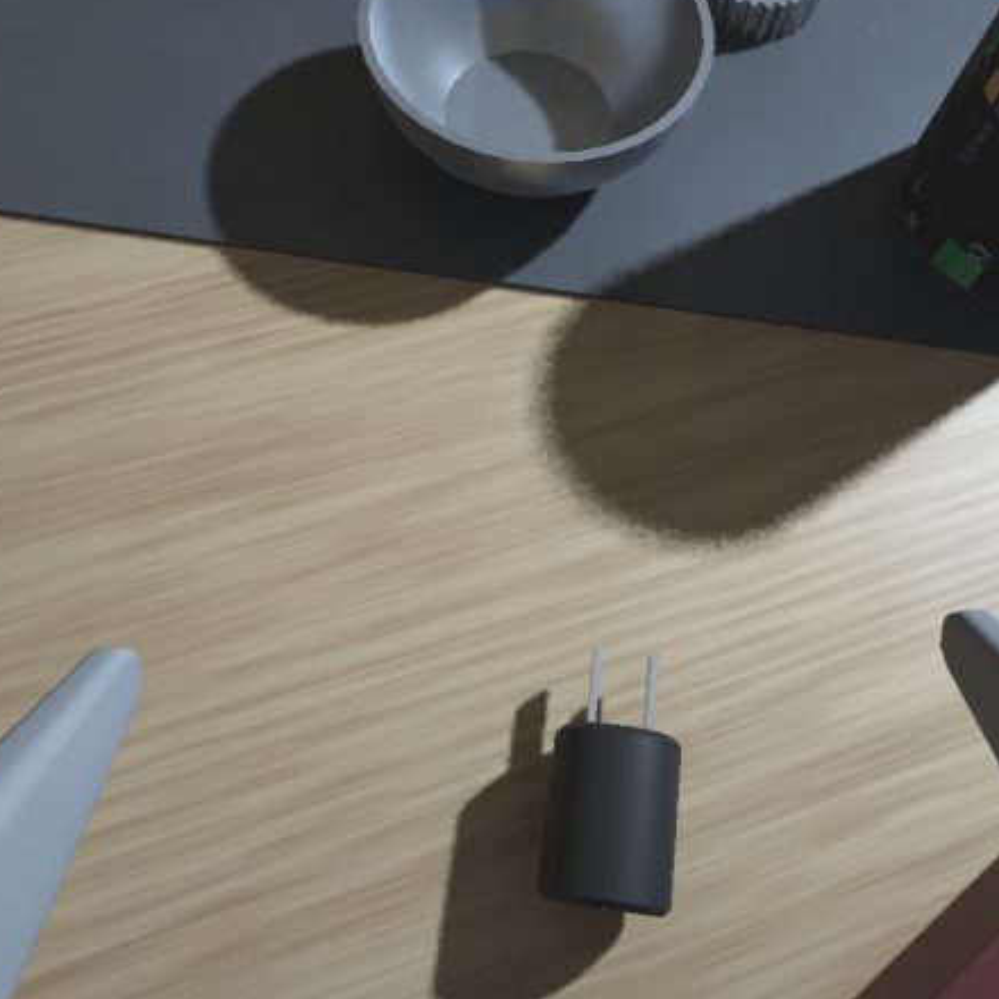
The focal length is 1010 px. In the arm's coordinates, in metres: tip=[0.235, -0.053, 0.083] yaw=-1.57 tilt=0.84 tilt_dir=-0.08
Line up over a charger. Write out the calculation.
Charger: at (611, 811)
Where the gripper would land if lowered straight down: (493, 775)
Gap right in the image: about 0.022 m
Gap up in the image: about -0.010 m
Image right, in the arm's axes = (cos(yaw), sin(yaw)) = (cos(-1.57), sin(-1.57)) = (0.001, -1.000)
Image up, in the arm's axes = (-sin(yaw), cos(yaw)) = (1.000, 0.001)
Move = gap right * image right + gap up * image up = 0.022 * (0.001, -1.000) + (-0.010) * (1.000, 0.001) = (-0.010, -0.022) m
New position = tip + move = (0.235, -0.053) + (-0.010, -0.022) = (0.225, -0.075) m
Distance to move = sqrt((-0.010)^2 + (-0.022)^2) = 0.024 m
Lined up before moving (within 0.02 m)? 0.024 >= 0.02, so no
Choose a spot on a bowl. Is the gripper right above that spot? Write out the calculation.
Bowl: at (534, 44)
Where the gripper would land if lowered straight down: (493, 775)
Gap right in the image: about 0.017 m
Gap up in the image: about 0.215 m
Image right, in the arm's axes = (cos(yaw), sin(yaw)) = (cos(-1.57), sin(-1.57)) = (0.001, -1.000)
Image up, in the arm's axes = (-sin(yaw), cos(yaw)) = (1.000, 0.001)
Move = gap right * image right + gap up * image up = 0.017 * (0.001, -1.000) + 0.215 * (1.000, 0.001) = (0.215, -0.017) m
New position = tip + move = (0.235, -0.053) + (0.215, -0.017) = (0.450, -0.070) m
Distance to move = sqrt(0.215^2 + (-0.017)^2) = 0.216 m
Lined up (within 0.02 m)? 0.216 >= 0.02, so no
